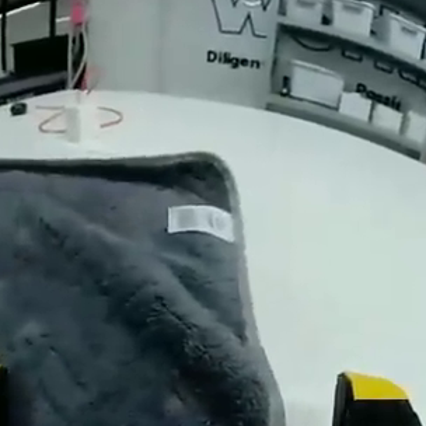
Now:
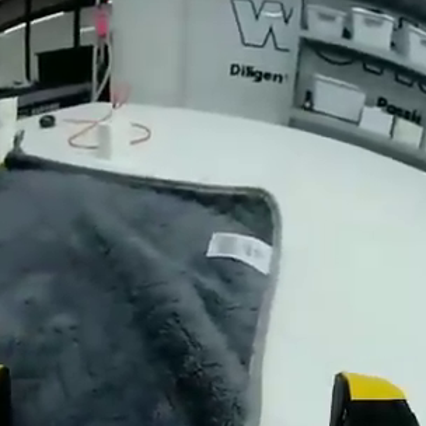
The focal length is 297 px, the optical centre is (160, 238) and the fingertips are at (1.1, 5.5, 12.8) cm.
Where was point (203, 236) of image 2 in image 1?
[159, 212]
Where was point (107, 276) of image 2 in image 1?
[68, 270]
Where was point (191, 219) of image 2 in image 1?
[140, 197]
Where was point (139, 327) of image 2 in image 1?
[118, 320]
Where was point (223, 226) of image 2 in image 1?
[176, 199]
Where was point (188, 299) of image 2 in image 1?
[165, 279]
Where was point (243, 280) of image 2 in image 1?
[212, 252]
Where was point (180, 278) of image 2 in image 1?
[149, 259]
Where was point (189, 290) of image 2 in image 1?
[164, 270]
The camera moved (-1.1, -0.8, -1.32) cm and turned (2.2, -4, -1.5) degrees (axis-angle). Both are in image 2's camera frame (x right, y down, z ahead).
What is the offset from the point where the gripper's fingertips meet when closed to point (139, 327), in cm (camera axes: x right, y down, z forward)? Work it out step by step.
In image 1: (118, 320)
Lens distortion: small
With the camera's turn undone = (118, 320) rotated by (-2.2, 4, 1.5) degrees = (136, 331)
Disparity in y = 331 - 327 = 4 px, too small to triangulate
Estimated depth ≈ 16.3 cm
Right of the camera = (x - centre x) * depth / focal length = (139 - 160) * 16.3 / 297 = -1.2 cm
Down from the camera = (y - centre y) * depth / focal length = (327 - 238) * 16.3 / 297 = 4.9 cm
Offset = (right, down, depth) - fingertips = (-1.2, 4.9, 16.3) - (1.1, 5.5, 12.8) = (-2.3, -0.6, 3.5) cm
Between the fingers? no
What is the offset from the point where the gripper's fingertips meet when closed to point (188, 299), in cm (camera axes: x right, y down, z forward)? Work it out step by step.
In image 1: (165, 279)
Lens distortion: small
With the camera's turn undone = (165, 279) rotated by (-2.2, 4, 1.5) degrees = (185, 291)
Disparity in y = 291 - 299 = -8 px, too small to triangulate
Estimated depth ≈ 17.4 cm
Right of the camera = (x - centre x) * depth / focal length = (188 - 160) * 17.4 / 297 = 1.6 cm
Down from the camera = (y - centre y) * depth / focal length = (299 - 238) * 17.4 / 297 = 3.6 cm
Offset = (right, down, depth) - fingertips = (1.6, 3.6, 17.4) - (1.1, 5.5, 12.8) = (0.5, -1.9, 4.6) cm
Between the fingers? no
